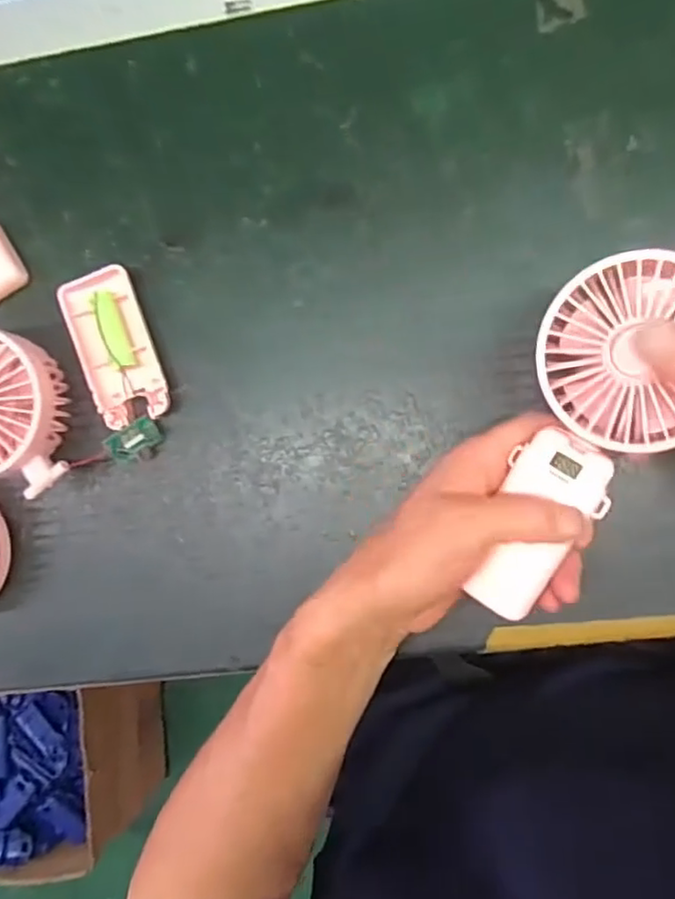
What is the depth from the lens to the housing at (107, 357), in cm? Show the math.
Opposite edges: (99, 268), (153, 418)
Actual span across the line of sight ≈ 9.7 cm
Apparent span = √((153 − 99)² + (418 − 268)²) = 159 px
Focal length ≈ 640 px
Distance from the camera = focal length × actual span / apparent span = 640 × 9.7 / 159 = 39.0 cm
